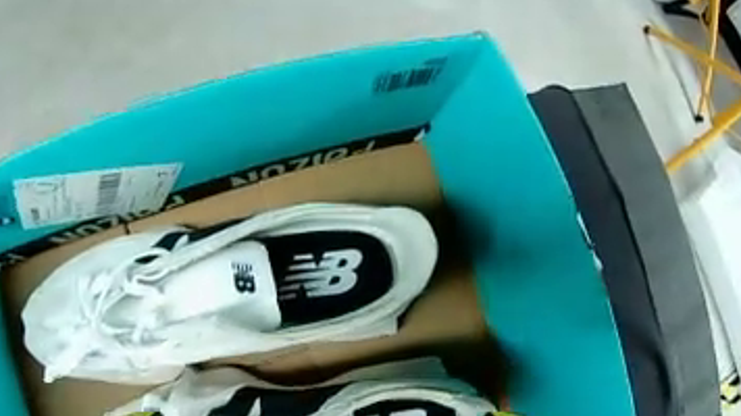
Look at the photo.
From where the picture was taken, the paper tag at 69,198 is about 0.243 metres away.
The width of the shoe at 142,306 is 0.074 metres.
